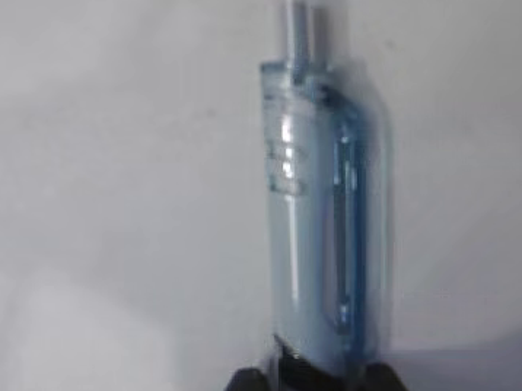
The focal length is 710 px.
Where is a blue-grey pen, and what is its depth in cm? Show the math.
Location: (315, 130)
Opposite edges: (273, 293), (365, 289)
Apparent size = √((365 - 273)² + (293 - 289)²) = 92 px
Physical size ≈ 1.5 cm
Depth = focal length × physical size / apparent size = 710 × 1.5 / 92 = 11.6 cm
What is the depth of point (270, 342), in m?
0.122
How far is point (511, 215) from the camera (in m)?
0.113
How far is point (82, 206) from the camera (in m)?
0.123
